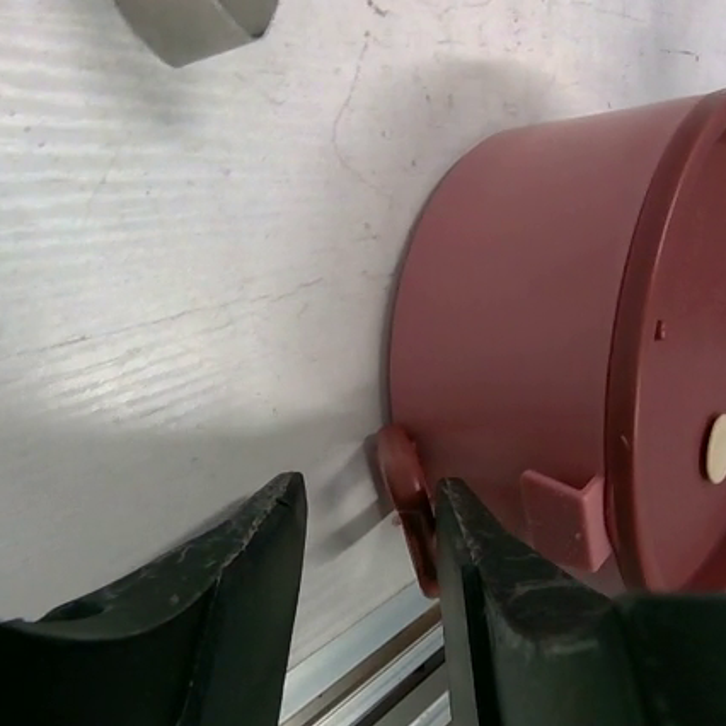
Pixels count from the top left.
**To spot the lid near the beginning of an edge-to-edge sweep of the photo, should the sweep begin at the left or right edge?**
right

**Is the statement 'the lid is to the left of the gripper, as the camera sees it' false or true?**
false

